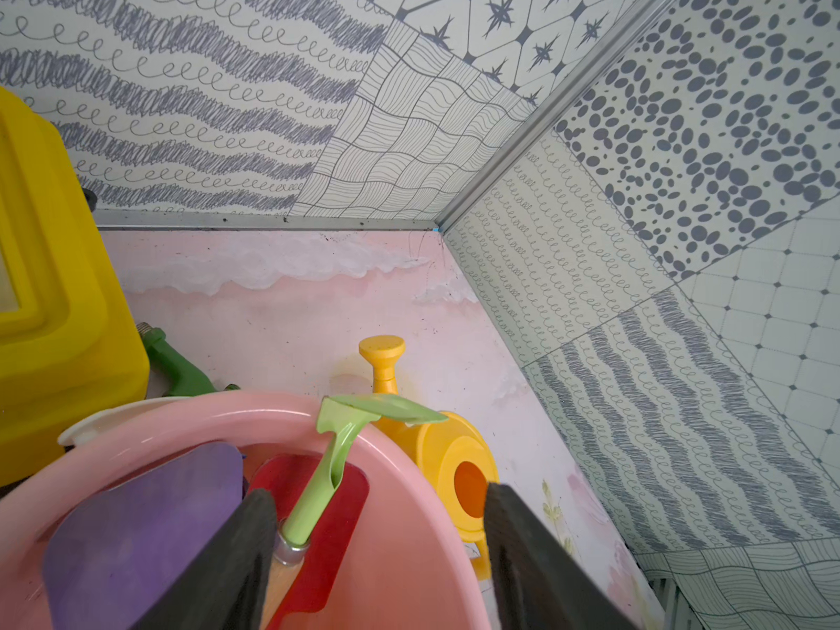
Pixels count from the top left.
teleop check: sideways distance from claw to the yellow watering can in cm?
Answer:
right: 5.6
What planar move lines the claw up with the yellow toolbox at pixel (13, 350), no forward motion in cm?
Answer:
left: 12.9 and up: 1.9
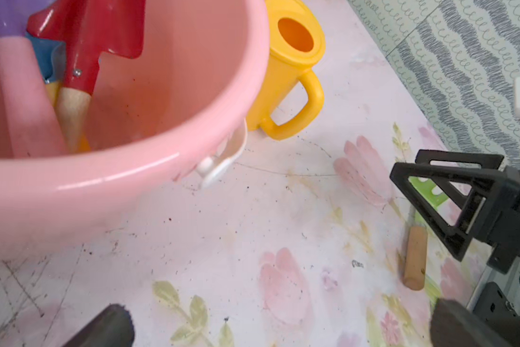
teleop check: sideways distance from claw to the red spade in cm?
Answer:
left: 12.0
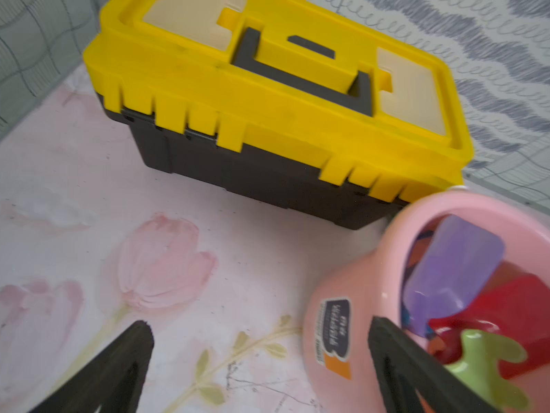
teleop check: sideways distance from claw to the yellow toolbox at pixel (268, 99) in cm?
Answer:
right: 0.6
